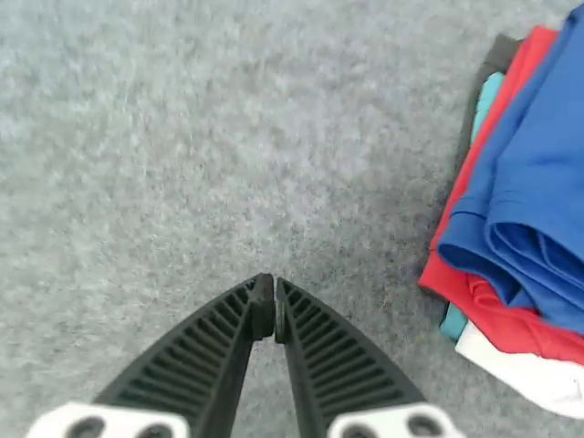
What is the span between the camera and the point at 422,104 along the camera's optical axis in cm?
25.4

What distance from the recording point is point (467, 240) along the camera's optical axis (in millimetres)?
157

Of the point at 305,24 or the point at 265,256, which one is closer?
the point at 265,256

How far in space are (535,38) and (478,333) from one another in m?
0.162

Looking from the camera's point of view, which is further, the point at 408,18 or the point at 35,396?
the point at 408,18

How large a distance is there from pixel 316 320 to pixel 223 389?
0.031m

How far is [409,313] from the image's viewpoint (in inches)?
8.23

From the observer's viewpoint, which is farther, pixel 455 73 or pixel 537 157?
pixel 455 73

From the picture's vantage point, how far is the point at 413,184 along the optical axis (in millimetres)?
234

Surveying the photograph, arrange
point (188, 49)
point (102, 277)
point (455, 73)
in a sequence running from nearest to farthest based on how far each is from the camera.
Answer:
point (102, 277)
point (188, 49)
point (455, 73)

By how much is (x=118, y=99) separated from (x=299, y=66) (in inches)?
4.13

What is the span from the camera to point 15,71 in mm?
218

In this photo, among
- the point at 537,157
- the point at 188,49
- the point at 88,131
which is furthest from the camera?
the point at 188,49

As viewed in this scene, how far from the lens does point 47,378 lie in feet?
0.569

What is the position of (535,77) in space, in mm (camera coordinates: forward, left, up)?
(204, -115, 70)

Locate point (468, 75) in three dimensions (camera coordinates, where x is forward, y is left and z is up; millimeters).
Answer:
(269, -109, 94)

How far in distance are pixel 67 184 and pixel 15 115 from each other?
48mm

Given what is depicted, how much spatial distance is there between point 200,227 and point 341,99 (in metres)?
0.114

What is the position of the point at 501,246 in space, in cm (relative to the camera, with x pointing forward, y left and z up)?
(15.1, -7.3, -1.0)

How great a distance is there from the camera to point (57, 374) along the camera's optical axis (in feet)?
0.573

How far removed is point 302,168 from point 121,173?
0.306ft

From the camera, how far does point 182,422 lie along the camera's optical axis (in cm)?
7.3

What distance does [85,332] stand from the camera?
182mm
